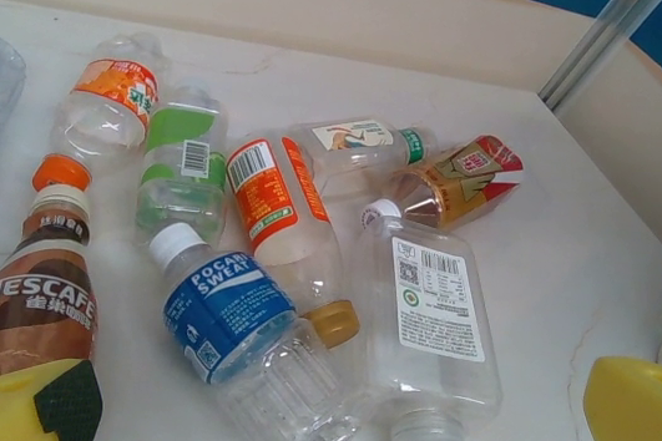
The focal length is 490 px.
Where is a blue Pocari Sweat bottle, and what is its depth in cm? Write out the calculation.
Pixel: (236, 327)
Edges: (202, 378), (295, 313)
Apparent size = sqrt((295 - 202)^2 + (378 - 313)^2) = 113 px
Actual size: about 5.9 cm
Depth = focal length * actual size / apparent size = 490 * 5.9 / 113 = 25.6 cm
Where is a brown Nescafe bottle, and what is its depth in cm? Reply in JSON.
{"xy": [30, 319], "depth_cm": 21.5}
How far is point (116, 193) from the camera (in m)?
0.351
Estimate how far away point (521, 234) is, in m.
0.501
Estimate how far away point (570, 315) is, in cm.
44.4
